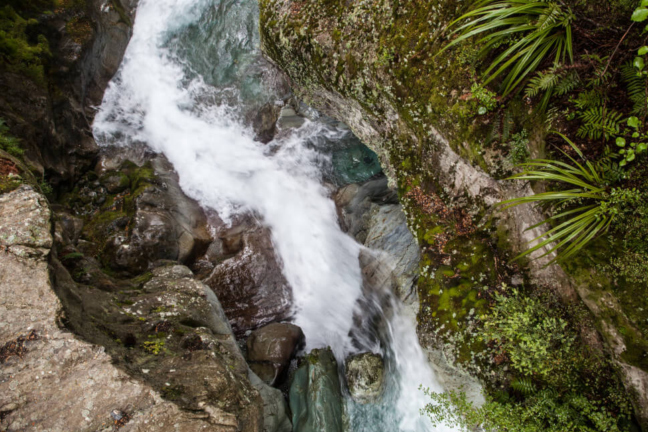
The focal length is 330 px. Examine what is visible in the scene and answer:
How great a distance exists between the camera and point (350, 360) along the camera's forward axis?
23.4 feet

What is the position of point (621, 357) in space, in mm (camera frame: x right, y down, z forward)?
(3279, 1556, 3590)

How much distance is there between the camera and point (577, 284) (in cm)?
389

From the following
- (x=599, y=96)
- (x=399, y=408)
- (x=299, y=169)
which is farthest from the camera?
(x=299, y=169)

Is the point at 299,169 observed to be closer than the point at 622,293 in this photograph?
No

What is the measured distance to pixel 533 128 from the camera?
12.6 feet

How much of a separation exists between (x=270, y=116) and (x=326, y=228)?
13.2ft

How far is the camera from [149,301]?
5514mm

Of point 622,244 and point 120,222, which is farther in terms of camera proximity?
point 120,222

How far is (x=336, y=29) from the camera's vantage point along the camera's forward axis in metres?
5.57

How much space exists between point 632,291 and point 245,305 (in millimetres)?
7260

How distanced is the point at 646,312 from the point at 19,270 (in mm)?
7236

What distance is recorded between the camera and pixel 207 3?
34.8 ft

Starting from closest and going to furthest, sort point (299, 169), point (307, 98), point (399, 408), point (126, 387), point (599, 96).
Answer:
point (599, 96) → point (126, 387) → point (399, 408) → point (307, 98) → point (299, 169)

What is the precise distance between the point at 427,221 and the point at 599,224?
2171 mm

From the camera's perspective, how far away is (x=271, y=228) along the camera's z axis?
913 cm

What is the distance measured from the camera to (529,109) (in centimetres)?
382

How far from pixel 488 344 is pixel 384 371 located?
2995 mm

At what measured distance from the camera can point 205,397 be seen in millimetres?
4409

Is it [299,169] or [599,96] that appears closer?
[599,96]

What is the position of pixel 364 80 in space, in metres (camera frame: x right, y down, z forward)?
(0.68, -2.25, 5.39)

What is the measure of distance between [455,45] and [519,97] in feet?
3.54

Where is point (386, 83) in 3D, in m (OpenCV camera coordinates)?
(0.98, -2.07, 5.07)
